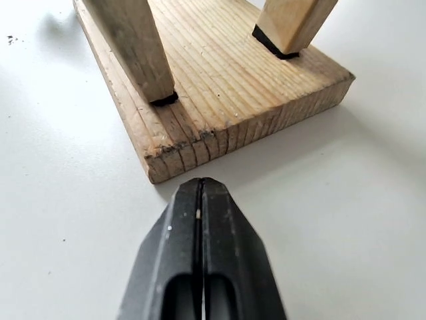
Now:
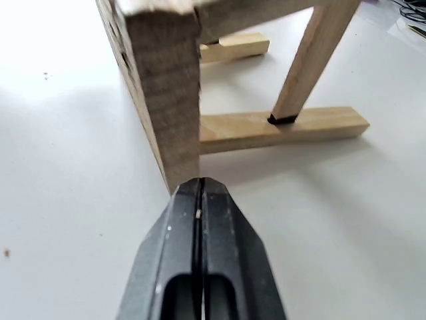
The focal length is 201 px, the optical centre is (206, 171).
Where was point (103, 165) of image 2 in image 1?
[92, 152]
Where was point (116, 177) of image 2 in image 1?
[108, 166]
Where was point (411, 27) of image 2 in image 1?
out of view
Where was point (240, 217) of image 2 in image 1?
on the gripper
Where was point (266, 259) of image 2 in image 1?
on the gripper
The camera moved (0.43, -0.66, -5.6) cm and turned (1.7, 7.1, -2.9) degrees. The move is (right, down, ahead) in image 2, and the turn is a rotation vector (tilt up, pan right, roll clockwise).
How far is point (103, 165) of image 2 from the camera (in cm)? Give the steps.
Same point in image 1: (92, 152)
Lens distortion: small
Without the rotation = (92, 152) rotated by (-1.7, -7.1, 2.9) degrees = (58, 150)
Shift in x = 58 - 103 = -45 px
Pixels from centre = 58 - 206 = -148 px
Depth = (focal length * move right - pixels from centre * move ahead) / shift = (201 * 0.43 - (-148) * (-5.6)) / (-45) = (86.43 - 828.8) / (-45) = -742.37 / (-45) = 16.5 cm
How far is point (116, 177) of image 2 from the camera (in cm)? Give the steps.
Same point in image 1: (108, 166)
Lens distortion: small
Without the rotation = (108, 166) rotated by (-1.7, -7.1, 2.9) degrees = (75, 166)
Shift in x = 75 - 116 = -41 px
Pixels from centre = 75 - 206 = -131 px
Depth = (focal length * move right - pixels from centre * move ahead) / shift = (201 * 0.43 - (-131) * (-5.6)) / (-41) = (86.43 - 733.6) / (-41) = -647.17 / (-41) = 15.8 cm
